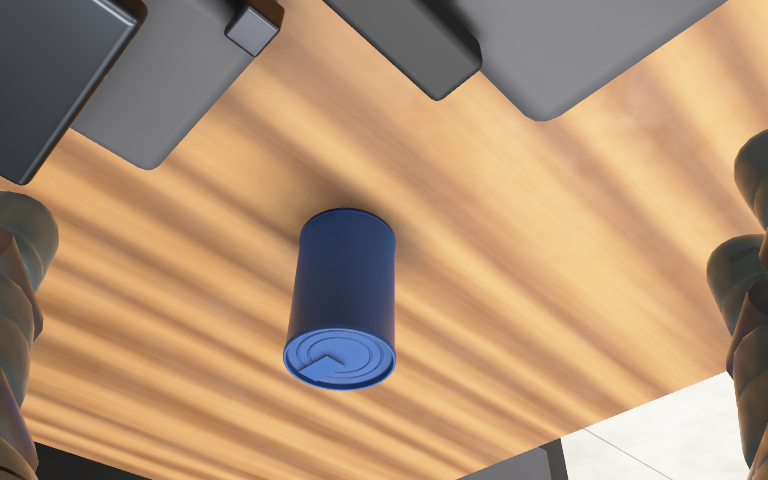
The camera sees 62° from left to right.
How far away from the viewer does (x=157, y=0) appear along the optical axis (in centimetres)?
24.1

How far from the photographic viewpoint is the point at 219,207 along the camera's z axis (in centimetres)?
38.8

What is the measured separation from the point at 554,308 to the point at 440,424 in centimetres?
18.8

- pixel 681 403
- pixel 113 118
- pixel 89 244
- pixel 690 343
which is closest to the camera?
pixel 113 118

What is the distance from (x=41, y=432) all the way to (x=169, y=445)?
0.12m

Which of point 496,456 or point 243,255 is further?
point 496,456

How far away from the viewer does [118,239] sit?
0.41m

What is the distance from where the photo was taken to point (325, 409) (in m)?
0.56

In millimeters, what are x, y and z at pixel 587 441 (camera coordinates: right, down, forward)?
(707, 701, 2217)

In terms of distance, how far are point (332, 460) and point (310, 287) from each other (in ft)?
1.14

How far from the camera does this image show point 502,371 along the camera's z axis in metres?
0.52

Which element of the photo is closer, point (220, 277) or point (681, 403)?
point (220, 277)

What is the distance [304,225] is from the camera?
0.40 m

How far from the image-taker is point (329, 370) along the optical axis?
0.36m

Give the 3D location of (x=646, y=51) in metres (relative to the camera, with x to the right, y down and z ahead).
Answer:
(0.083, -0.059, 0.200)

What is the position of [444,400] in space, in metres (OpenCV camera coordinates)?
(0.052, 0.139, 0.552)

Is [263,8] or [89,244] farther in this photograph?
[89,244]

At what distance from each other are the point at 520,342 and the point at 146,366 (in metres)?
0.30

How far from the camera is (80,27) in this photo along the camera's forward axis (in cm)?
20.5

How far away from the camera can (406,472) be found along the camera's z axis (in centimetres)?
65.8

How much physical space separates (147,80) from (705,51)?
10.21 inches

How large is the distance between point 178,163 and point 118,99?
0.300ft

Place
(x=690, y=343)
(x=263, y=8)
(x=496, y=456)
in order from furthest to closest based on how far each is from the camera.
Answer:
(x=496, y=456), (x=690, y=343), (x=263, y=8)
